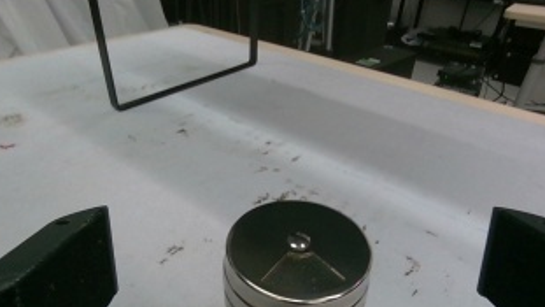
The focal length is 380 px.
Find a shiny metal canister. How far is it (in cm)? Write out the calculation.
Location: (298, 255)
Opposite edges: (226, 305), (363, 305)
Size in pixels = 363 − 226 = 137 px
Real size ≈ 3.7 cm
Distance = focal length × real size / size in pixels = 380 × 3.7 / 137 = 10.3 cm
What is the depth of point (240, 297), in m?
0.099
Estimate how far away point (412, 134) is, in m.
0.337
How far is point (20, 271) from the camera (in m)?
0.062
